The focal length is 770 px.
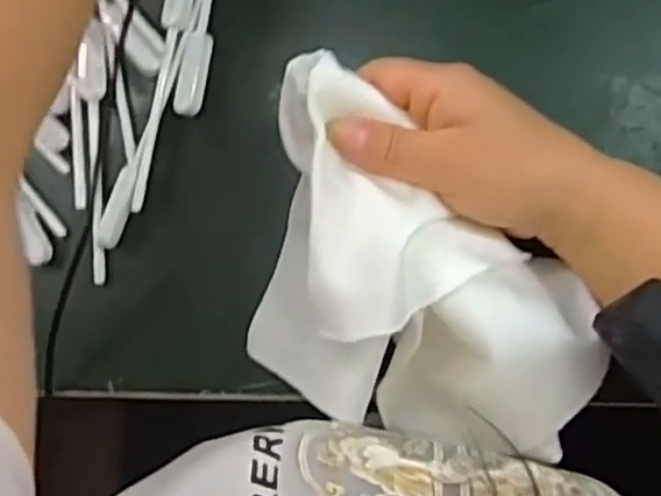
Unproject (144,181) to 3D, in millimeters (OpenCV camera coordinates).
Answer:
(-100, -36, 418)

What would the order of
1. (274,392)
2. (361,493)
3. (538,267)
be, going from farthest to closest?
(274,392) → (538,267) → (361,493)

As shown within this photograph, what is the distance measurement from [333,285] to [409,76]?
0.099m

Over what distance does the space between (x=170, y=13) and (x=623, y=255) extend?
0.264m

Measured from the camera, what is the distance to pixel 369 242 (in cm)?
32.3

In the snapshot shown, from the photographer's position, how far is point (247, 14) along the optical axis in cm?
43.1

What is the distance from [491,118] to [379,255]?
0.075 m

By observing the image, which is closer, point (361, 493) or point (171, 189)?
point (361, 493)

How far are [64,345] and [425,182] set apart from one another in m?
0.221

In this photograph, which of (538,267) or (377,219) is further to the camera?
(538,267)

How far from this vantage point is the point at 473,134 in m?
0.327

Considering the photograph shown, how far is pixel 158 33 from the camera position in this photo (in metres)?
0.416

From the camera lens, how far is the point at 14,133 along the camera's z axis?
29.1 cm

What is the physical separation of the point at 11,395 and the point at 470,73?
0.743ft

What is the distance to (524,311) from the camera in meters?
0.329

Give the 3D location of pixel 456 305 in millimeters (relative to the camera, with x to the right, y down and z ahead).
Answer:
(54, 25, 330)

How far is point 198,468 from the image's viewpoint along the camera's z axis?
11.83 inches

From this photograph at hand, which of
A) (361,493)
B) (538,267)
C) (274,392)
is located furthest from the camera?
(274,392)

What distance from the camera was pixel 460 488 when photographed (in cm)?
33.6

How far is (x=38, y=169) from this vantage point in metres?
0.433

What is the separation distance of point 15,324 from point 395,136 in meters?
0.168

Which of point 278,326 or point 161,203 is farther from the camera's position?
point 161,203

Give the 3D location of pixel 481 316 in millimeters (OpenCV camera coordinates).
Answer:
(64, 29, 327)
